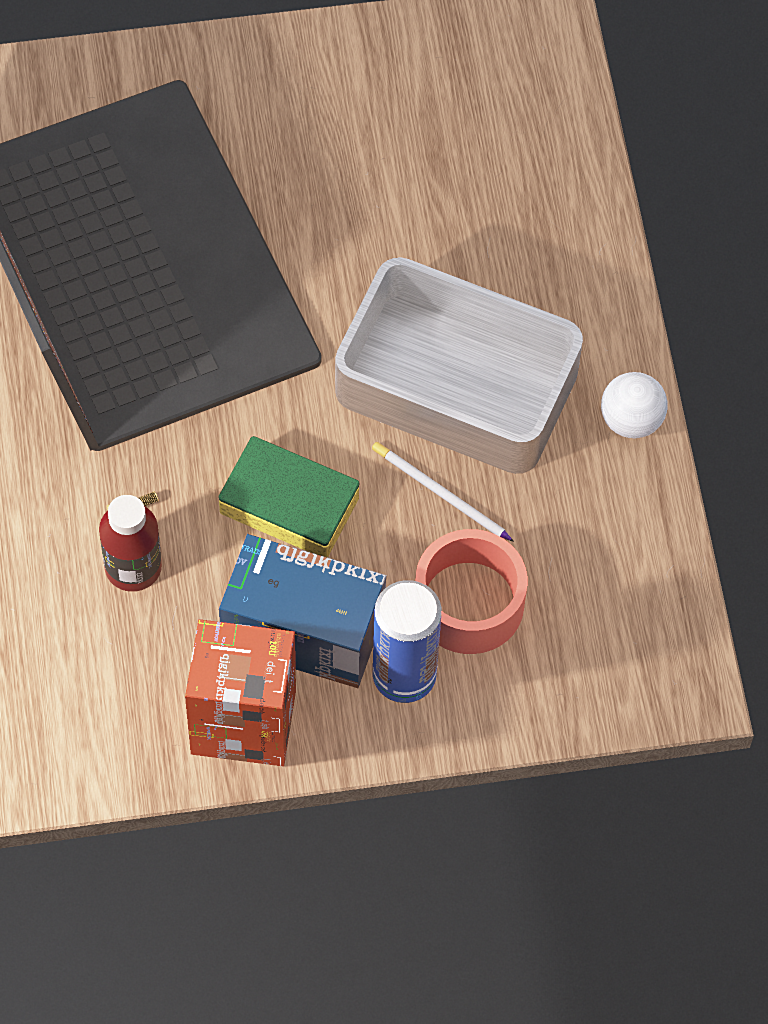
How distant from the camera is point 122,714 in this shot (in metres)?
2.636

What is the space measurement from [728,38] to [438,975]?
1.279 m

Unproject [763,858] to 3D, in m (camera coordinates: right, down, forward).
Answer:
(0.418, 0.382, 3.533)

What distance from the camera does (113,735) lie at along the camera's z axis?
103.46 inches

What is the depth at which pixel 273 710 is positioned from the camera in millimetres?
2513

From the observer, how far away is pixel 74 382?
2.759 metres

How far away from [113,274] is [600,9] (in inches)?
54.77

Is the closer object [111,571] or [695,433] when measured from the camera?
[111,571]

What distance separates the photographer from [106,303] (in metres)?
2.793

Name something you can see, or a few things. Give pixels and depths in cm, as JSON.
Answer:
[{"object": "bin", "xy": [458, 365], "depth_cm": 278.3}]

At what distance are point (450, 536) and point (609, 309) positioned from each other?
289 mm

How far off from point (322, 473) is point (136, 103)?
419 millimetres

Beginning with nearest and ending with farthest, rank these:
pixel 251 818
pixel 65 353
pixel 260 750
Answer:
pixel 260 750 < pixel 65 353 < pixel 251 818

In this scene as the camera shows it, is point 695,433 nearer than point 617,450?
No

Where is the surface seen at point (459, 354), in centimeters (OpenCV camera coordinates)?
(6.6, -13.7, 278.8)

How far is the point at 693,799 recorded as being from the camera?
3562mm

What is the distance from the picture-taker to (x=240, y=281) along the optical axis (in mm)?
2806

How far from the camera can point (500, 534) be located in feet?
8.881
